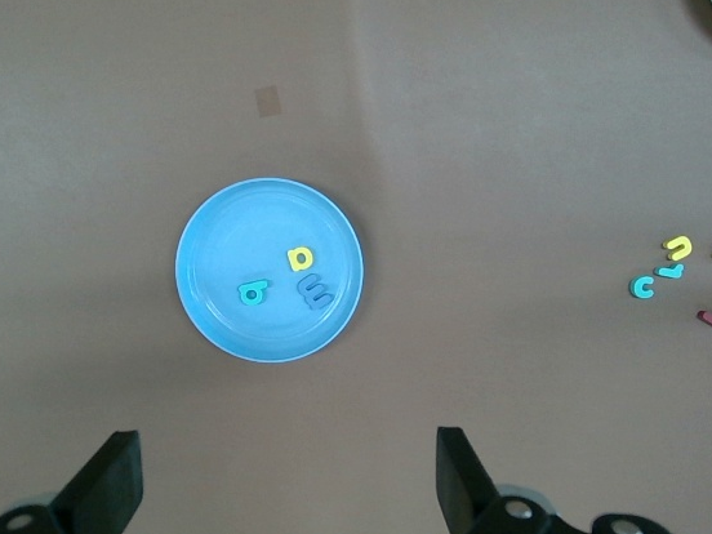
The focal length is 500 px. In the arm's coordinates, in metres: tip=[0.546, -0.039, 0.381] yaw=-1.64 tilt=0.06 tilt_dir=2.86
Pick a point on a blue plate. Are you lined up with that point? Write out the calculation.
Blue plate: pixel (268, 259)
Going straight down, the gripper lands at: (317, 255)
Offset right in the picture ~ -0.054 m
Offset up in the picture ~ -0.004 m
Picture right, in the arm's axes = (cos(yaw), sin(yaw)) = (cos(-1.64), sin(-1.64)) = (-0.069, -0.998)
Picture up, in the arm's axes = (-sin(yaw), cos(yaw)) = (0.998, -0.069)
Move = offset right * picture right + offset up * picture up = -0.054 * (-0.069, -0.998) + (-0.004) * (0.998, -0.069) = (0.000, 0.054) m
New position = tip + move = (0.546, -0.039) + (0.000, 0.054) = (0.546, 0.015) m
Length of the move = sqrt(0.000**2 + 0.054**2) = 0.054 m
Lined up (within 0.02 m)? 0.054 >= 0.02, so no
